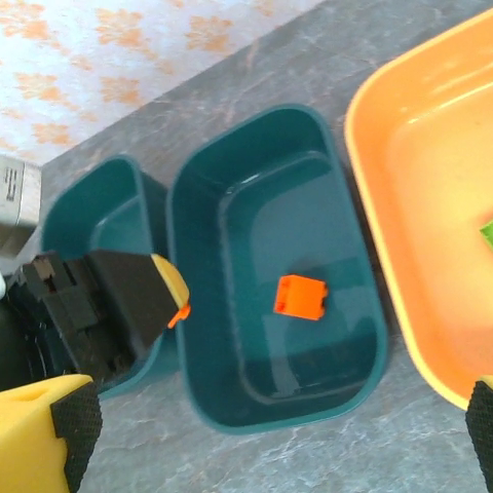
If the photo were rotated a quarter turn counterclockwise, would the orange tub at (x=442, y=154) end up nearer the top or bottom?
top
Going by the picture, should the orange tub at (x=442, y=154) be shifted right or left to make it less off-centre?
left
